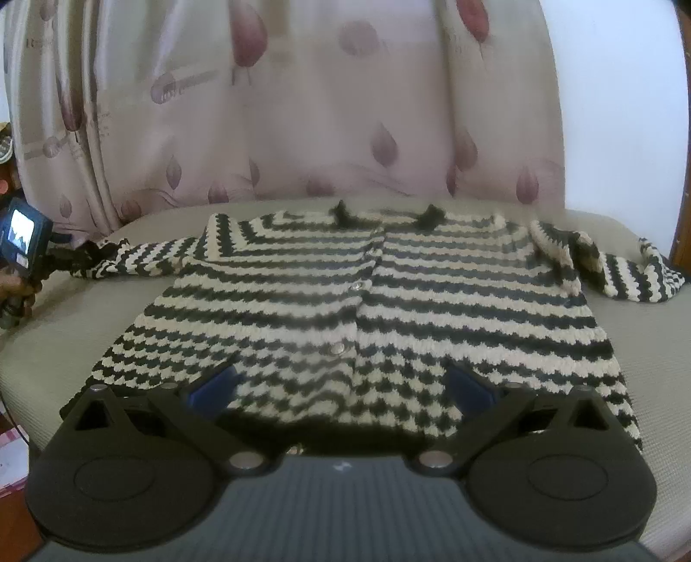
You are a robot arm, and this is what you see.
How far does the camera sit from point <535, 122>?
44.0 cm.

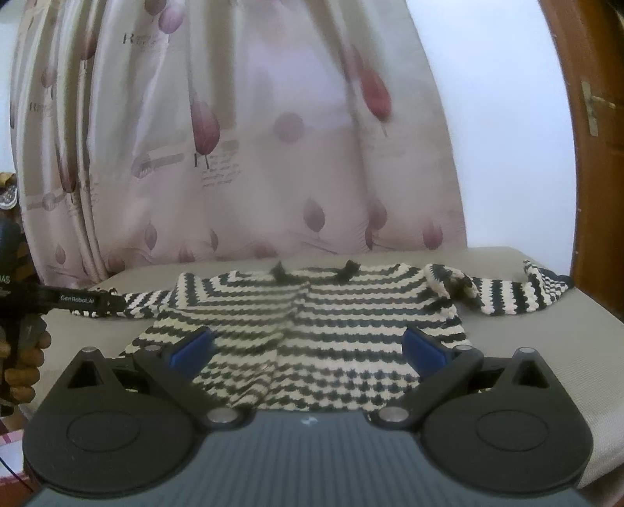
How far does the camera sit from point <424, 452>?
4.5 cm.

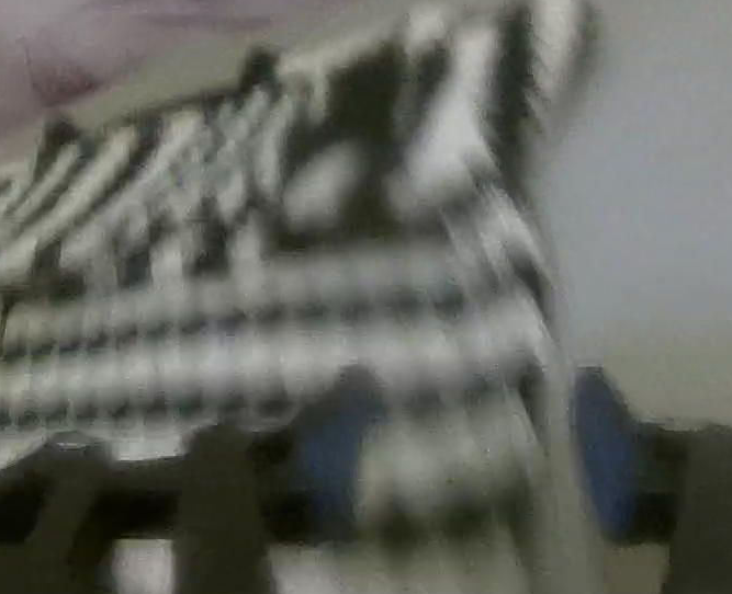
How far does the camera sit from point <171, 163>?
37.7 cm.

